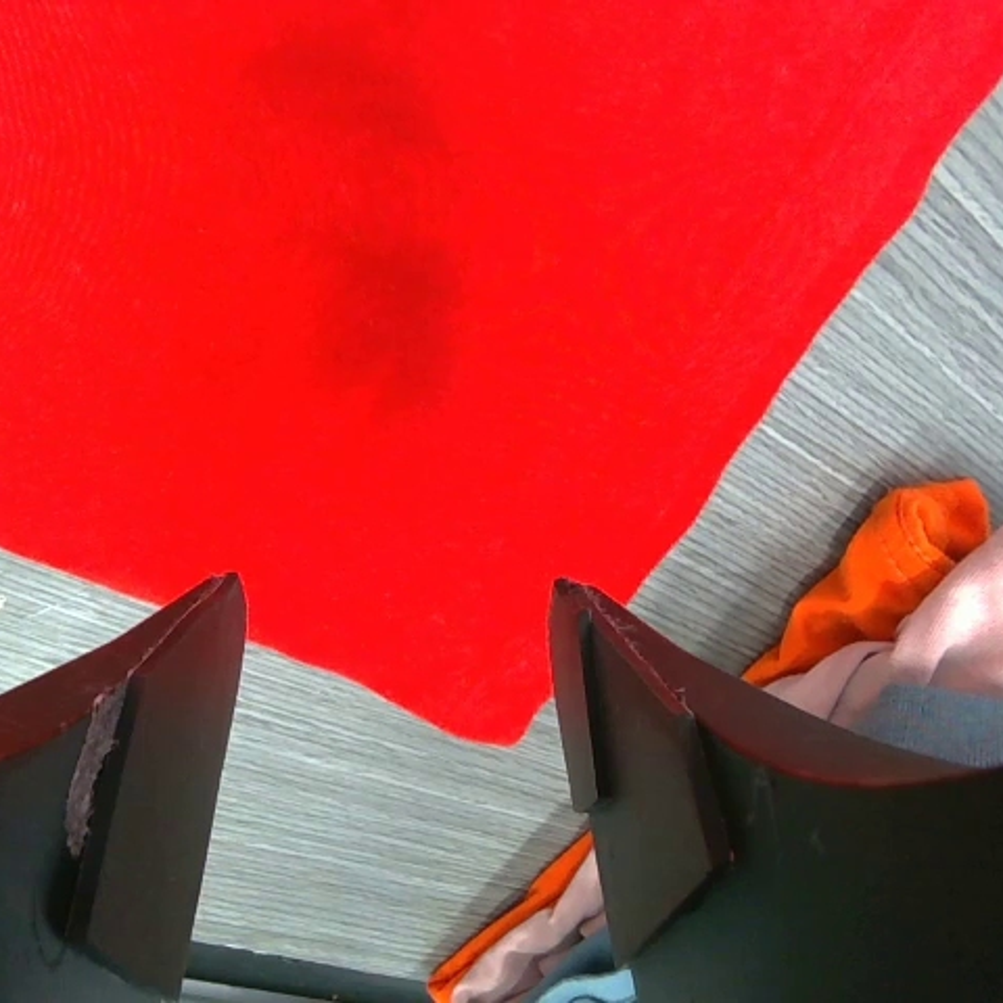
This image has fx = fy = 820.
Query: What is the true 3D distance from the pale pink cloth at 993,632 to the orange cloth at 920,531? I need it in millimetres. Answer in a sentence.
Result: The orange cloth at 920,531 lies at a distance from the pale pink cloth at 993,632 of about 28 mm.
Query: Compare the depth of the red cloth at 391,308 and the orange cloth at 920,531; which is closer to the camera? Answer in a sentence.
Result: Of the red cloth at 391,308 and the orange cloth at 920,531, nearest the camera position is the red cloth.
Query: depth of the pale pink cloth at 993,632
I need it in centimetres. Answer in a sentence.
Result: The distance between the lens and the pale pink cloth at 993,632 is 19.2 cm.
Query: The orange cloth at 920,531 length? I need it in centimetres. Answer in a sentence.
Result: In the real world, the longest dimension of the orange cloth at 920,531 is about 7.1 cm.
